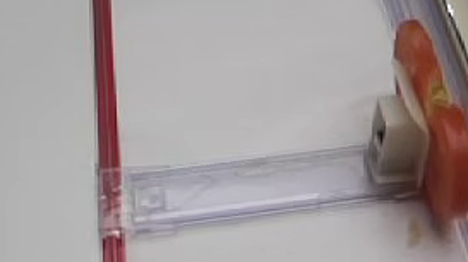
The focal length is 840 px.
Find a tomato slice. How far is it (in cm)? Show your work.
Pixel: (450, 175)
Opposite edges: (447, 105), (447, 221)
Span in the image = 221 − 105 = 116 px
Real span ≈ 4.9 cm
Depth = focal length × real span ÷ span in the image = 840 × 4.9 ÷ 116 = 35.5 cm
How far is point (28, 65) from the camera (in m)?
0.463
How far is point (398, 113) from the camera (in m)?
0.370
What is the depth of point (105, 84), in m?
0.452
